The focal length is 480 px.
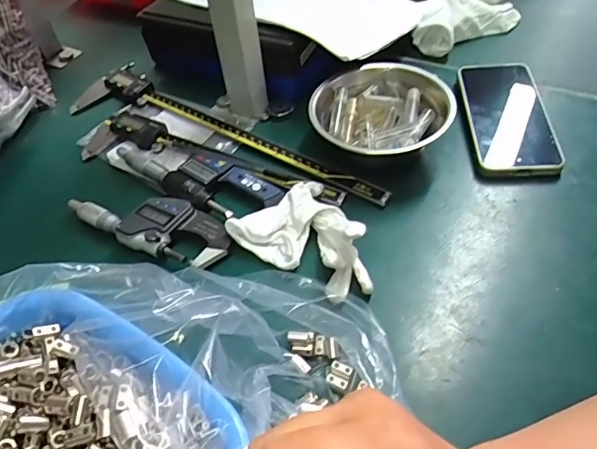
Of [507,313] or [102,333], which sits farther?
[507,313]

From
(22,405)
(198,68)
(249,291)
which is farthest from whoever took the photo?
(198,68)

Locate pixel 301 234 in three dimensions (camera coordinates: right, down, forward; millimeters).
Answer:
(3, 8, 389)

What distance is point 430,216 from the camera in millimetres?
415

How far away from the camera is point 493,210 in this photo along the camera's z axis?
1.342 ft

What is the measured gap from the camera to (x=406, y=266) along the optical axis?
15.25 inches

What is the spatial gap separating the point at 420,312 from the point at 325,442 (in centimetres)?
22.0

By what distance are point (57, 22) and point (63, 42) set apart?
6.0 cm

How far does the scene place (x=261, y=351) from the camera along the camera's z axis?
30.9cm

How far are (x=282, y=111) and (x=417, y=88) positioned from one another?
0.143 metres

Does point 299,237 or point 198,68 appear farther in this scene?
point 198,68

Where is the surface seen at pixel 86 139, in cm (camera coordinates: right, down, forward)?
(-22.9, -9.2, 51.8)

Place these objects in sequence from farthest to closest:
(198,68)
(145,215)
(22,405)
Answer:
(198,68), (145,215), (22,405)

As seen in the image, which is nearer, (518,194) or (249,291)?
(249,291)

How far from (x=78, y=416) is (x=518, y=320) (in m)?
0.293

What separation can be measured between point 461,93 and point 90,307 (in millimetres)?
407

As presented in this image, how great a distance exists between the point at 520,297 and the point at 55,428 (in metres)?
0.320

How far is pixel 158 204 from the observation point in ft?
1.375

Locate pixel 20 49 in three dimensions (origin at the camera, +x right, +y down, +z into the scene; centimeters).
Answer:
(-31.9, -20.1, 54.9)

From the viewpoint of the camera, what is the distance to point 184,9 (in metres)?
0.543

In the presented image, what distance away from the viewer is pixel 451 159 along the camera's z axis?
459mm

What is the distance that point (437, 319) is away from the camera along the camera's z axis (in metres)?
0.348

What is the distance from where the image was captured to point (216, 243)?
39.7cm
